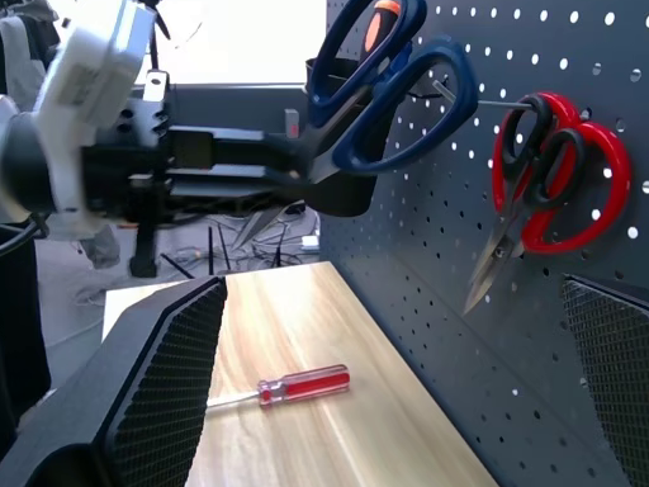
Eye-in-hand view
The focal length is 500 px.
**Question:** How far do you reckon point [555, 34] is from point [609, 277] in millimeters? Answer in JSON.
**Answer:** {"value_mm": 134}

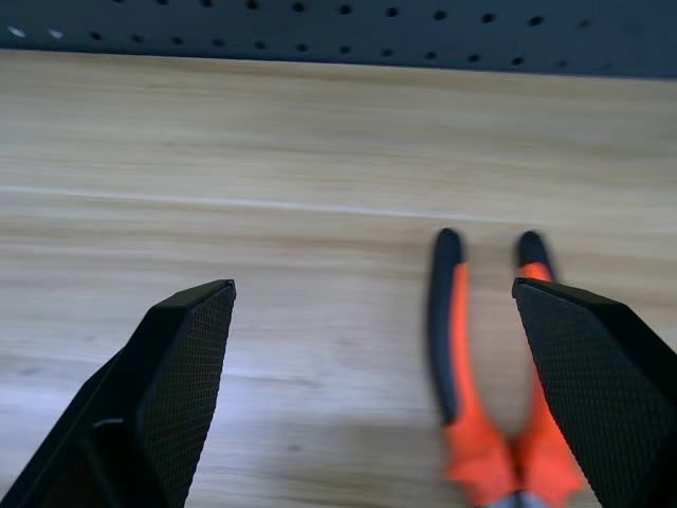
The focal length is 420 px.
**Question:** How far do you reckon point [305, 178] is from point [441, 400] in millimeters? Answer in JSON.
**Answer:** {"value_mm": 127}

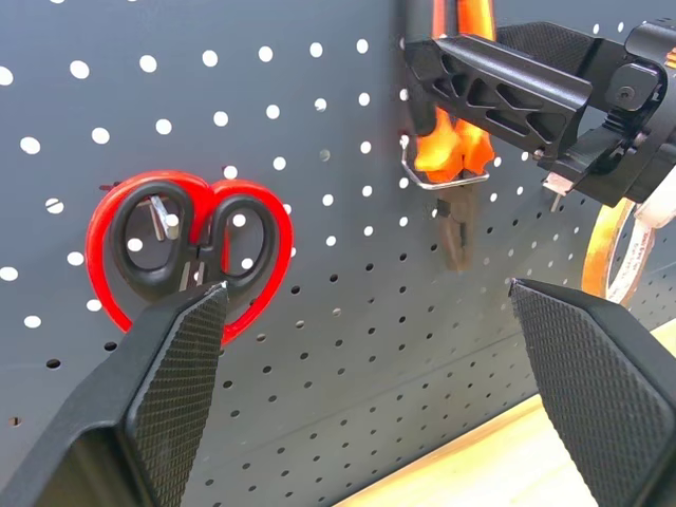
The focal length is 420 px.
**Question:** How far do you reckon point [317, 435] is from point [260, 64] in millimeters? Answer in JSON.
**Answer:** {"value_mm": 230}

